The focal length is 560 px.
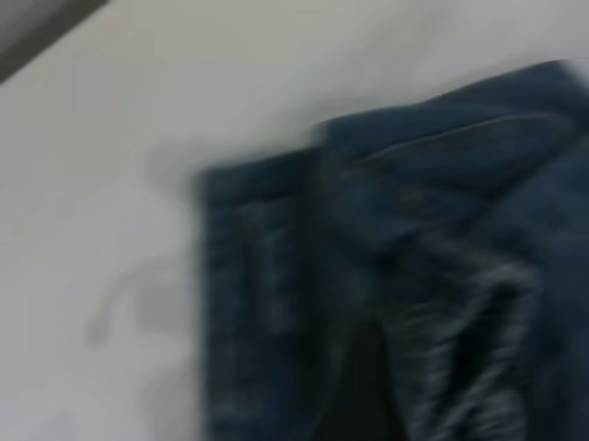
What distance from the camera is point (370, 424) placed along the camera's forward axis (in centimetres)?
8.4

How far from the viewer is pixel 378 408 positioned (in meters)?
0.09

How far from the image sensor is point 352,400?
92 millimetres

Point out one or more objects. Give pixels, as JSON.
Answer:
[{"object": "pants", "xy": [396, 294]}]

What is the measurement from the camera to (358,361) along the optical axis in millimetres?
104
